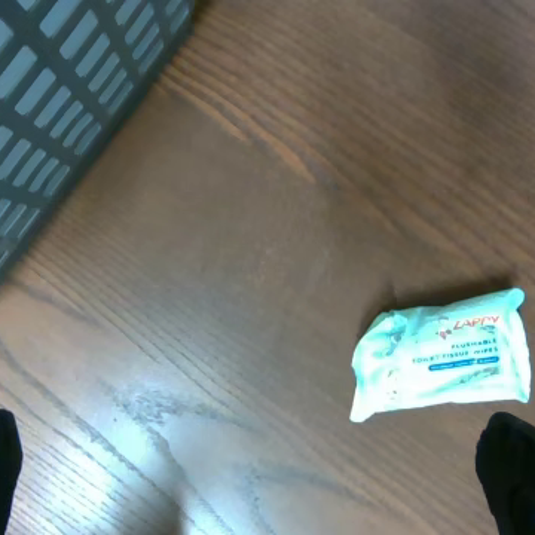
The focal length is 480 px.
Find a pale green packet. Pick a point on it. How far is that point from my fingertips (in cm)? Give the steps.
Where the fingertips would meet: at (240, 439), depth ≈ 9.5 cm
Pale green packet: at (439, 354), depth ≈ 32.5 cm
Ahead = object depth − fingertip depth = 32.5 − 9.5 = 23.0 cm
Right of the fingertips ≈ 13.2 cm
Down from the fingertips ≈ 2.4 cm
Total distance = √(ahead² + right² + down²) = √(23.0² + 13.2² + 2.4²) = 26.6 cm
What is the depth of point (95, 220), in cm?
38.1
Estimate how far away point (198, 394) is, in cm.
36.9
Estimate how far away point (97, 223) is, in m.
0.381
